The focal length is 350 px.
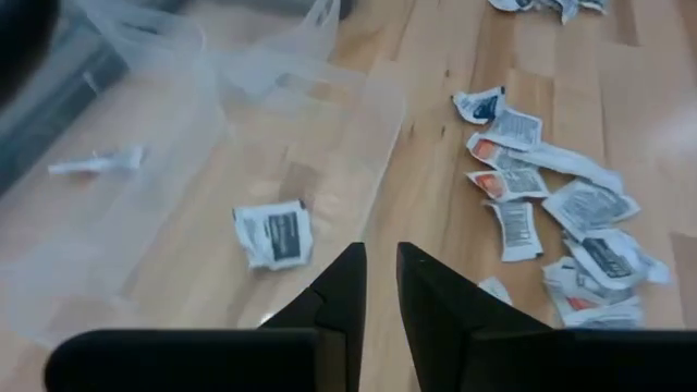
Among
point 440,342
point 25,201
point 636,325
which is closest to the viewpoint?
point 440,342

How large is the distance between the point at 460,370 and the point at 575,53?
41.5cm

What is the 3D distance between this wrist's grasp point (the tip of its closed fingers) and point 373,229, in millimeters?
150

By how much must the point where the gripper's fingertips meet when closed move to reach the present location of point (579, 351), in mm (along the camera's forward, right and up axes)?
(-74, 13, 4)

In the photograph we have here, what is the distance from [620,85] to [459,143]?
0.616 ft

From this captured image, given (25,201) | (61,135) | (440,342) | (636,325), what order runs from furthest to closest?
(61,135) → (25,201) → (636,325) → (440,342)

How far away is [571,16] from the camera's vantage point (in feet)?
1.302

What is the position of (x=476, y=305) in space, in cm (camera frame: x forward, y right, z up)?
(6.6, 2.4, -2.0)

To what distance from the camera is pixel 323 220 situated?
0.262 meters

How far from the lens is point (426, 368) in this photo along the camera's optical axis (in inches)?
3.13

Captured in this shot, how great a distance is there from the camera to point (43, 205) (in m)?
0.259

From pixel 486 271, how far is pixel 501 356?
213 millimetres

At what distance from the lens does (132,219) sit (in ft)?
0.839

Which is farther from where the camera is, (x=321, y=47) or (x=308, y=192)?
(x=321, y=47)

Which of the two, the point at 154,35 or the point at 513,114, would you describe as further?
the point at 513,114

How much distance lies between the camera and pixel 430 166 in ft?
0.951

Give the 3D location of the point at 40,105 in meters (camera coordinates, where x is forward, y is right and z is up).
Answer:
(0.274, -0.244, 0.074)

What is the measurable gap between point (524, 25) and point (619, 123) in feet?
0.494

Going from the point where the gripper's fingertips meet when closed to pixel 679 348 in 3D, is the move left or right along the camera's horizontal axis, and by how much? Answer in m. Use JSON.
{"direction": "right", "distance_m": 0.023}

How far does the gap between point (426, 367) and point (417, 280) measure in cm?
1.9

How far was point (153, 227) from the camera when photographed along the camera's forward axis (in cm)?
25.4

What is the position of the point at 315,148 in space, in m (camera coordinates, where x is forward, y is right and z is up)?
(0.295, -0.030, 0.042)

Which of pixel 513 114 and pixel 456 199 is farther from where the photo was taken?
pixel 513 114

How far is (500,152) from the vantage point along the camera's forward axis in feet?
0.964

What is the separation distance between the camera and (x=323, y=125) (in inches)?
12.10

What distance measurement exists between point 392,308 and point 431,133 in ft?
0.510

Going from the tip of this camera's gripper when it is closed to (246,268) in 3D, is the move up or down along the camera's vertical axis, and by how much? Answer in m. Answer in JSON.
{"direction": "down", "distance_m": 0.028}
